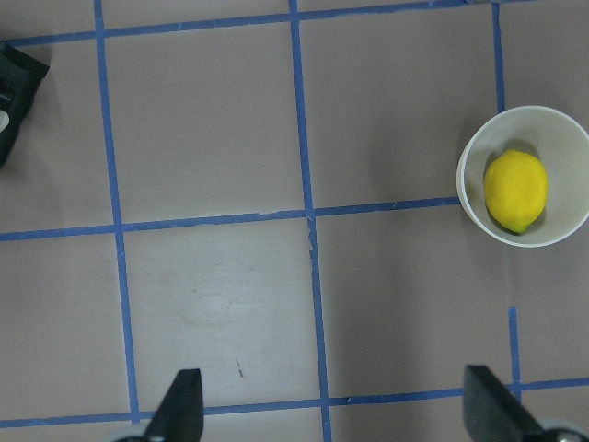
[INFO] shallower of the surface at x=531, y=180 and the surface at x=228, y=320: surface at x=531, y=180
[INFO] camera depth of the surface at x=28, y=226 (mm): 534
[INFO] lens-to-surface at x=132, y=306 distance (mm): 536
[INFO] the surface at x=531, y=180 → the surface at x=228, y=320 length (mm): 388
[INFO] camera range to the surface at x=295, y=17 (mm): 520
